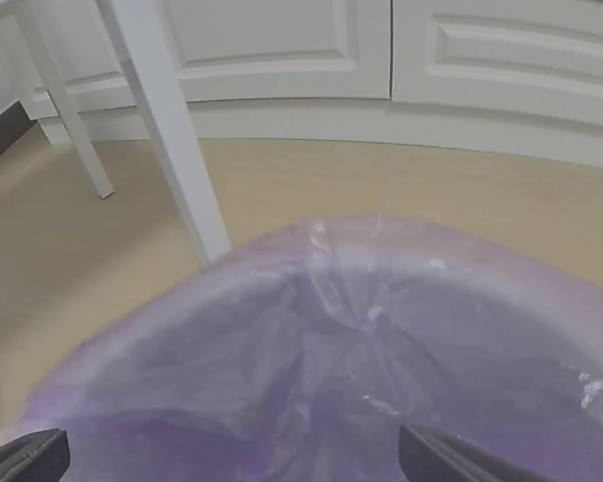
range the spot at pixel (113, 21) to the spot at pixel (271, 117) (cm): 46.1
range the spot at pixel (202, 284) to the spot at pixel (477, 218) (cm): 44.7
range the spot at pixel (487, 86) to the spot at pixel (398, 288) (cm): 49.7
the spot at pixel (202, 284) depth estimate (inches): 5.0
